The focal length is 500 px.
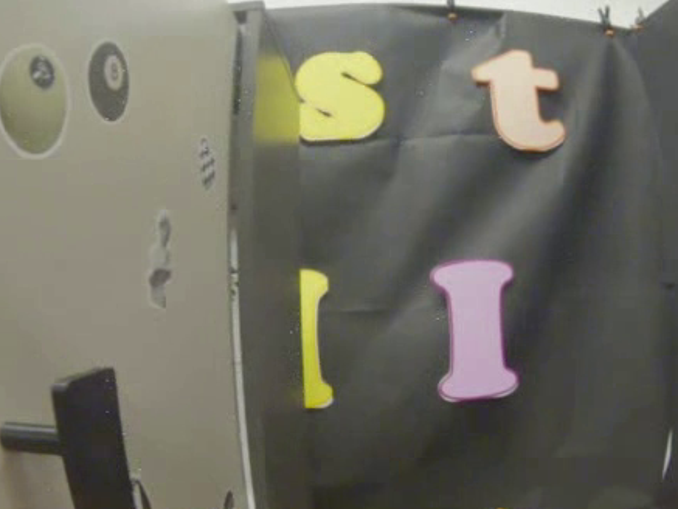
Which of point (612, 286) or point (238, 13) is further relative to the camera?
point (612, 286)

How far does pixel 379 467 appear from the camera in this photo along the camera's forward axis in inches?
37.26

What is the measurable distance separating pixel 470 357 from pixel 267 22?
0.79 m

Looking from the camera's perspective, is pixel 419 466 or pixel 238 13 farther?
pixel 419 466

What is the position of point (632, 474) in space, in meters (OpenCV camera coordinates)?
(0.655, 0.531, 0.862)

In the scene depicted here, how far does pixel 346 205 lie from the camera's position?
39.81 inches

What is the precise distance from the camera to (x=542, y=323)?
96.6 centimetres

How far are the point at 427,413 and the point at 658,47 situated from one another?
1.07 metres

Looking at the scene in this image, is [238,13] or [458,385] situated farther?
[458,385]

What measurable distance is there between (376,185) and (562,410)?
66.7 centimetres

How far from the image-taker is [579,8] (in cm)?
101.4

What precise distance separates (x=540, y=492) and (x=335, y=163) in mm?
929

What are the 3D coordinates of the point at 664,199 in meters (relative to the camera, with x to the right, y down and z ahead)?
(0.675, -0.161, 0.884)

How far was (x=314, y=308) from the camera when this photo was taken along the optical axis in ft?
3.26

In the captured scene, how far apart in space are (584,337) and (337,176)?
0.64 metres

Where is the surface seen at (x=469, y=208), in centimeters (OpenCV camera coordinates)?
(26.4, -11.3, 100.1)

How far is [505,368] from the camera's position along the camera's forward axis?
0.95 meters

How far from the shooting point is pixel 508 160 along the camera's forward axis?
999 millimetres

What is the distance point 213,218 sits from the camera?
440 mm

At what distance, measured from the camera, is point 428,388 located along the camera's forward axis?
3.147 feet

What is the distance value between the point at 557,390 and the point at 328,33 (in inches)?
40.91
